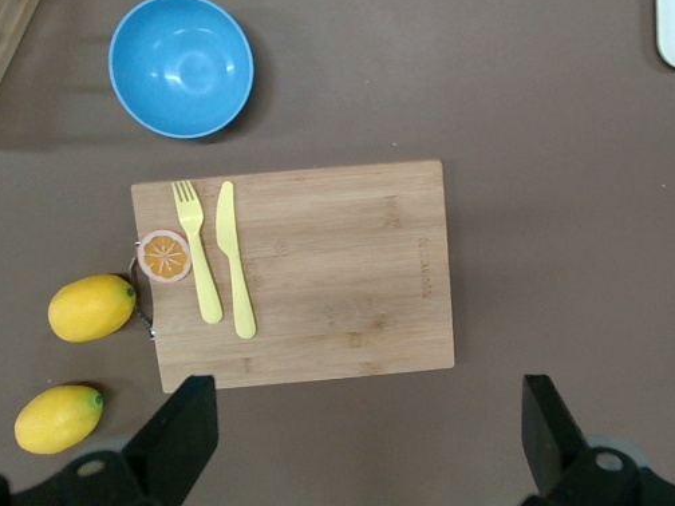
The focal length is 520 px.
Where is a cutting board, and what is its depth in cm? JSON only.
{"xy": [299, 272], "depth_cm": 56.3}
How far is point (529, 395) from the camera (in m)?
0.140
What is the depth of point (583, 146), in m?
0.573
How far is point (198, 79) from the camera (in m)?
0.533
